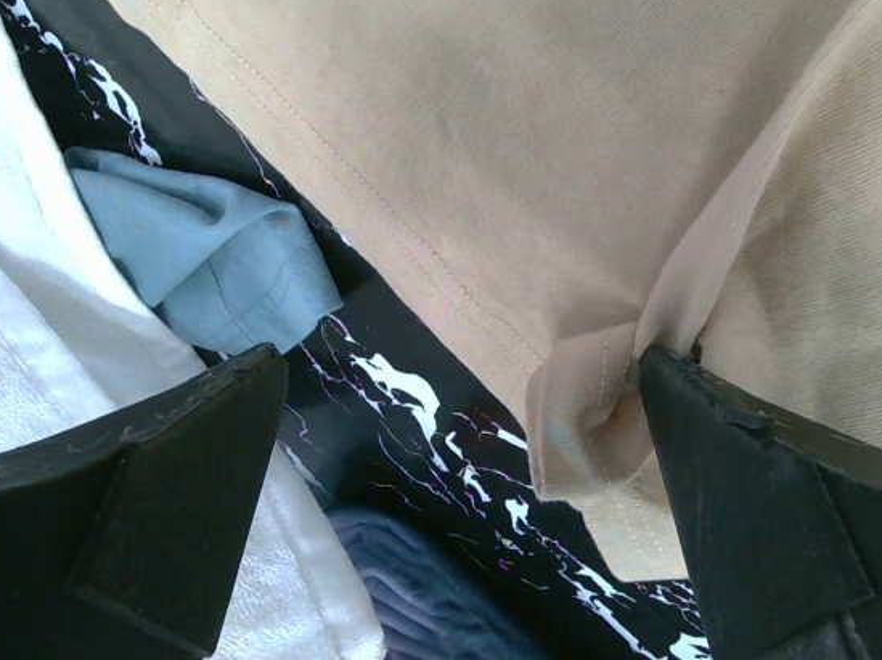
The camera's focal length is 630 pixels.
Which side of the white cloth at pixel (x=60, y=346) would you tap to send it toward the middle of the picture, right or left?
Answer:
Left.
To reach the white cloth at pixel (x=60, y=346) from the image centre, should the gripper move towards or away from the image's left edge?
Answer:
Towards.
